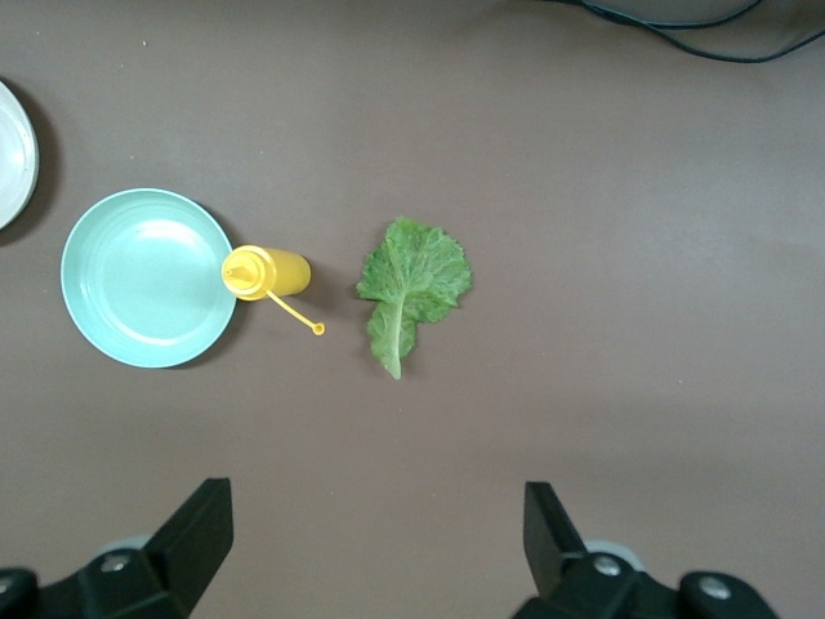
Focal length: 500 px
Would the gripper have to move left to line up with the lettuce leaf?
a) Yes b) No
b
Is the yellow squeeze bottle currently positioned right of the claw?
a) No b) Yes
a
